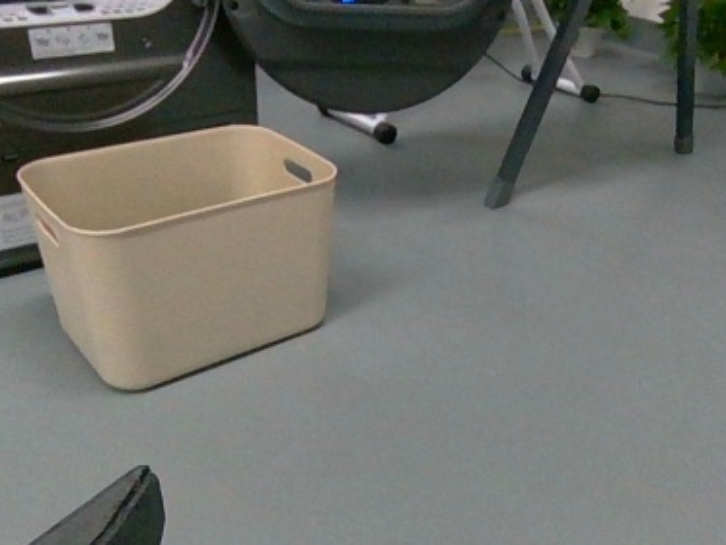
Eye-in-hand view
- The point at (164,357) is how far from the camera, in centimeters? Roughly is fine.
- 101 centimeters
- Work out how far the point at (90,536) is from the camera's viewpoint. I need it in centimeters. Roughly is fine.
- 8 centimeters
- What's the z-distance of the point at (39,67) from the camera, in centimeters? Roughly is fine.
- 115 centimeters
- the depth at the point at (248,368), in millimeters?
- 1080 millimeters
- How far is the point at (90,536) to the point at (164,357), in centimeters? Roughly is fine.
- 96 centimeters
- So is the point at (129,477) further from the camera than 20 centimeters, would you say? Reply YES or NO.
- NO
